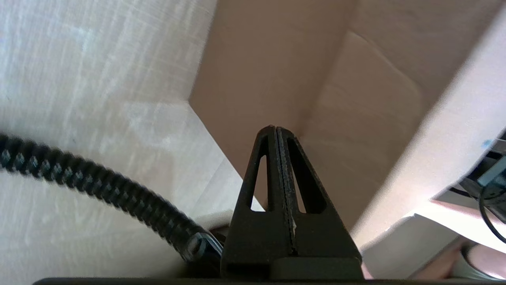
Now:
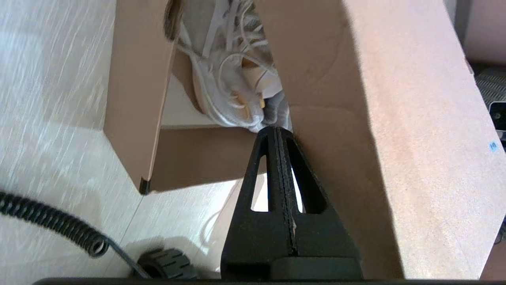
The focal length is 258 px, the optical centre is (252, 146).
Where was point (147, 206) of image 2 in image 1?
[223, 176]
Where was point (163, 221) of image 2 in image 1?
[237, 193]
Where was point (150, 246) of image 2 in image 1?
[218, 221]
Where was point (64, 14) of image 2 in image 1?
out of view
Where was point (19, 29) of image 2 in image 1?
out of view
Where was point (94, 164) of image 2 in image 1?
[173, 116]
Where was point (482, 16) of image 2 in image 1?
out of view
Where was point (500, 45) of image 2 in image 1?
out of view
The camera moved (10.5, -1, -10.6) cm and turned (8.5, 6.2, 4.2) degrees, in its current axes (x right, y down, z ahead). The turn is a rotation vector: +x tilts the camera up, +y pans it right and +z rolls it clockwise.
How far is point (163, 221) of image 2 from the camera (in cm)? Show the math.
In image 1: (237, 193)
Lens distortion: small
Without the rotation = (237, 193) rotated by (-8.5, -6.2, -4.2) degrees = (213, 237)
Disparity in x = 213 - 163 = 50 px
Pixels from centre = 213 - 252 = -39 px
Depth = (focal length · move right - pixels from centre · move ahead) / disparity = (258 · 10.5 - (-39) · (-10.6)) / 50 = (2709 - 413.4) / 50 = 2295.6 / 50 = 45.9 cm
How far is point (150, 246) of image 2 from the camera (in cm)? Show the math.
In image 1: (218, 221)
Lens distortion: small
Without the rotation = (218, 221) rotated by (-8.5, -6.2, -4.2) degrees = (194, 270)
Disparity in x = 194 - 150 = 44 px
Pixels from centre = 194 - 252 = -58 px
Depth = (focal length · move right - pixels from centre · move ahead) / disparity = (258 · 10.5 - (-58) · (-10.6)) / 44 = (2709 - 614.8) / 44 = 2094.2 / 44 = 47.6 cm
